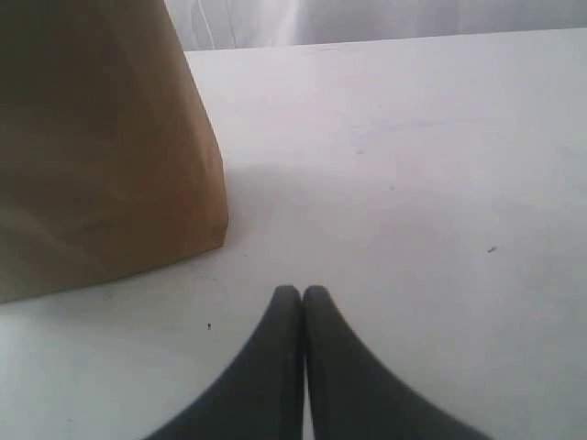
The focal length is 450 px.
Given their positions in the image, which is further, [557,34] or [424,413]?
[557,34]

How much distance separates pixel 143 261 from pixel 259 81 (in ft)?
1.249

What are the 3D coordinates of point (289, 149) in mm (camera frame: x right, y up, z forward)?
(-3, 55, 490)

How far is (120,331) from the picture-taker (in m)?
0.326

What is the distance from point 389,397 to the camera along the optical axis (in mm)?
68

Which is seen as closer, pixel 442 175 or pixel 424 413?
pixel 424 413

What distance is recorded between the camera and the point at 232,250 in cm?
37.6

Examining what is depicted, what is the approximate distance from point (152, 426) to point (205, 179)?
16.2 centimetres

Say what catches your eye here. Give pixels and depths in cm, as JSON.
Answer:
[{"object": "upright kraft-brown paper bag", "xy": [101, 156], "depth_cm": 26.9}, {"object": "plain white tabletop", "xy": [413, 182], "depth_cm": 41.0}]

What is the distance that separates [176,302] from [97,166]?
12.1 centimetres

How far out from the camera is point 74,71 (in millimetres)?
225

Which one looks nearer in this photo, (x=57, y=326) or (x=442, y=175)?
(x=57, y=326)

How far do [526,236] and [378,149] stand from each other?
0.170 meters

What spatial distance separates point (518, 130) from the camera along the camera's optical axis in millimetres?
450

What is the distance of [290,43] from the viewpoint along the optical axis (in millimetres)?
840

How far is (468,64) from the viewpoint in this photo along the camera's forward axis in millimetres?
589

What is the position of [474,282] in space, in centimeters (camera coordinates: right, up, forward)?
(12.5, -5.7, 31.2)

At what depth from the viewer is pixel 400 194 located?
15.75 inches
